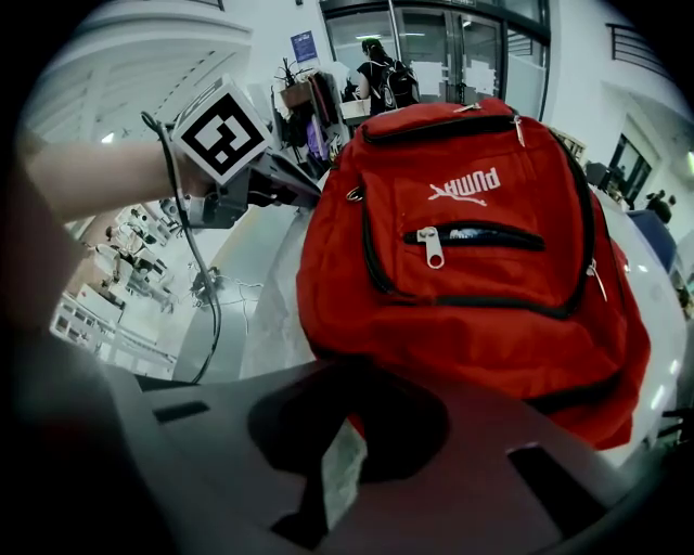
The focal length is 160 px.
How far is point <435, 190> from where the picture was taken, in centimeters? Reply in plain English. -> The distance between the camera and point <435, 190> comes out to 15.3cm.
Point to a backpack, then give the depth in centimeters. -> <477, 270>, 10.8cm
